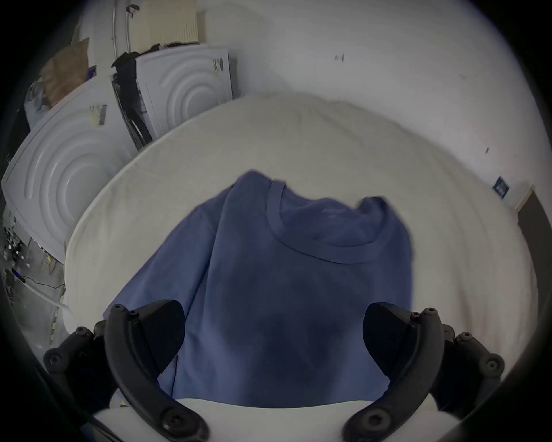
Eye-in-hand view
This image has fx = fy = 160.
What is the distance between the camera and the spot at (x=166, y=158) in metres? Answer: Approx. 0.304 meters
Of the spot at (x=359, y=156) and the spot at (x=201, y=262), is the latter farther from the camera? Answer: No
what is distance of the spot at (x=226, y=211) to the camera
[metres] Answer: Approx. 0.197 meters
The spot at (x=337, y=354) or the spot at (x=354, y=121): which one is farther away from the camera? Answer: The spot at (x=354, y=121)
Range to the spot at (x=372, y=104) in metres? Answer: Approx. 0.599 meters
